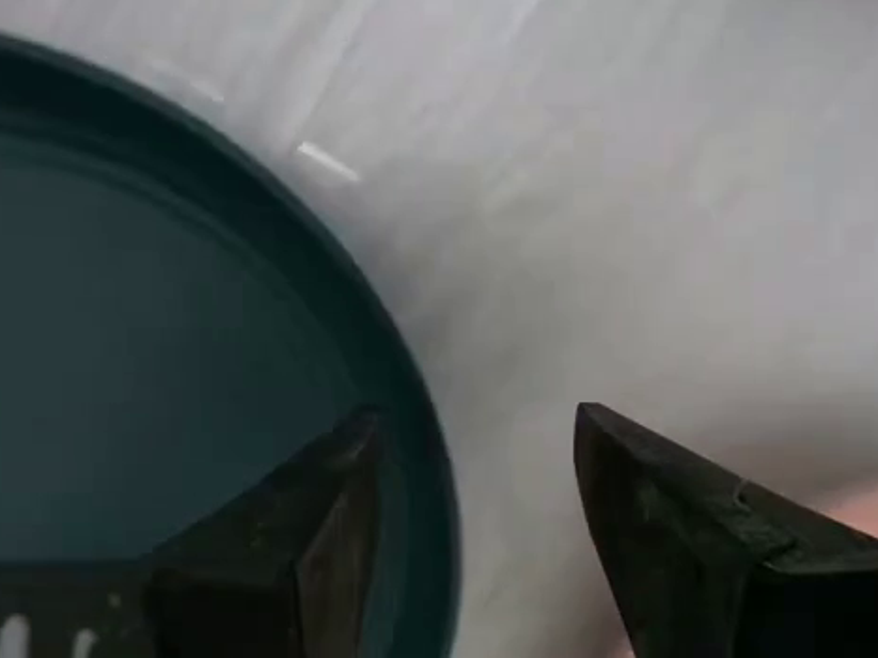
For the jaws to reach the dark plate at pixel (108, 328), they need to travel 85 mm left, 6 mm up and 37 mm forward.
